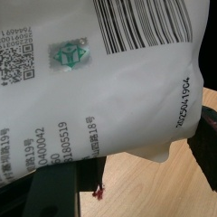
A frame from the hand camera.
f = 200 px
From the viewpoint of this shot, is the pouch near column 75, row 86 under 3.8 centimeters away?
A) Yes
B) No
B) No
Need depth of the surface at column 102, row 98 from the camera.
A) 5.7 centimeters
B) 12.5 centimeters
A) 5.7 centimeters
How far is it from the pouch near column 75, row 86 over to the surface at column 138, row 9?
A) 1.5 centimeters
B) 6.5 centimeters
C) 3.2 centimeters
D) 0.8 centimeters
C) 3.2 centimeters
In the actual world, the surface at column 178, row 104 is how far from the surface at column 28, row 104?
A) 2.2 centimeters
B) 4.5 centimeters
B) 4.5 centimeters
